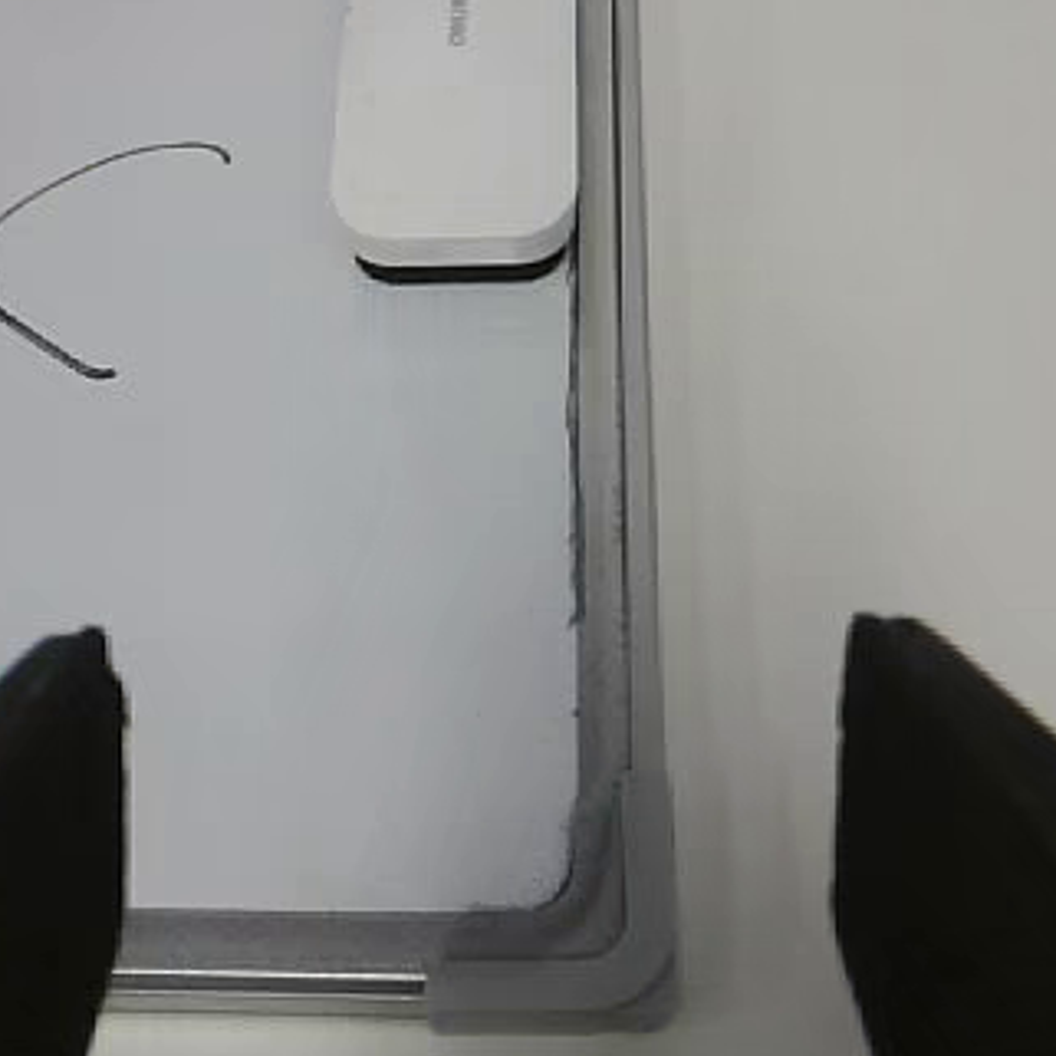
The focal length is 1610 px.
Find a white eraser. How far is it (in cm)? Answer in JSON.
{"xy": [455, 110], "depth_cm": 40.7}
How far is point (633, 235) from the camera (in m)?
0.418
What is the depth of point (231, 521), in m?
0.371
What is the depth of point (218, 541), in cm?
36.8
